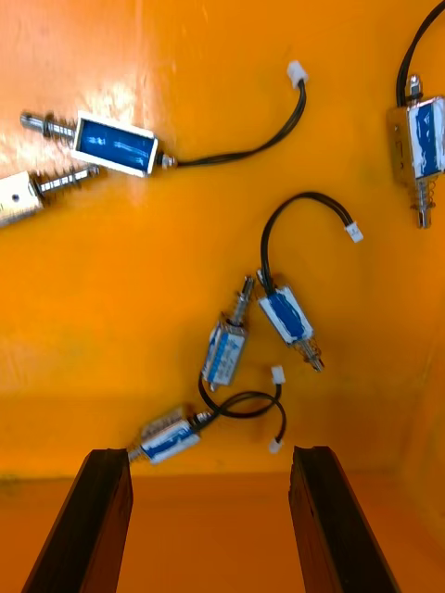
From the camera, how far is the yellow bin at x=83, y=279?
16.2 centimetres

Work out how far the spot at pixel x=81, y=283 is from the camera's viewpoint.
16.3 centimetres

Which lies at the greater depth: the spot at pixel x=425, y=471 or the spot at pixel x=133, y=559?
the spot at pixel x=425, y=471

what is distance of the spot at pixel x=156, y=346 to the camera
17.6 centimetres

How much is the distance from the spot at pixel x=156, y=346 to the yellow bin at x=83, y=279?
4.6 centimetres

